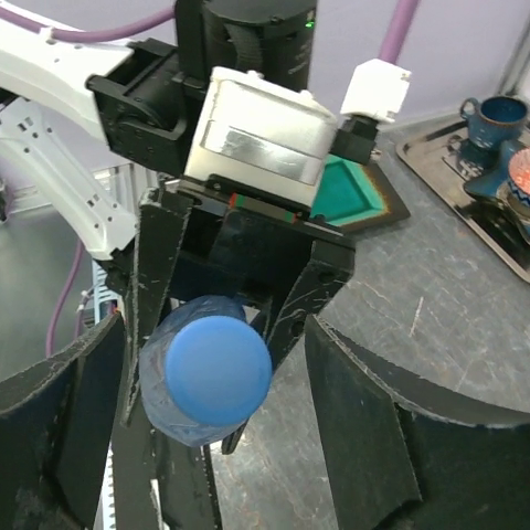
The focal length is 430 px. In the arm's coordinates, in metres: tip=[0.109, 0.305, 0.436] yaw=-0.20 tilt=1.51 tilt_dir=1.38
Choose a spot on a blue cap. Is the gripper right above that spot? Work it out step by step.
Blue cap: pixel (216, 361)
Going straight down, the gripper lands at: (261, 506)
Error right in the image ≈ 0.002 m
Error up in the image ≈ -0.021 m (measured parallel to the ground, though from here the point appears above the landing spot)
Image right, in the arm's axes = (cos(yaw), sin(yaw)) = (cos(-0.20), sin(-0.20)) = (0.980, -0.199)
Image up, in the arm's axes = (-sin(yaw), cos(yaw)) = (0.199, 0.980)
Move = error right · image right + error up · image up = 0.002 · (0.980, -0.199) + (-0.021) · (0.199, 0.980) = (-0.002, -0.021) m
Target = tip + move = (0.109, 0.305) + (-0.002, -0.021) = (0.107, 0.284) m
Distance to move = √((-0.002)² + (-0.021)²) = 0.021 m
Lined up (within 0.02 m)? 0.021 ≥ 0.02, so no
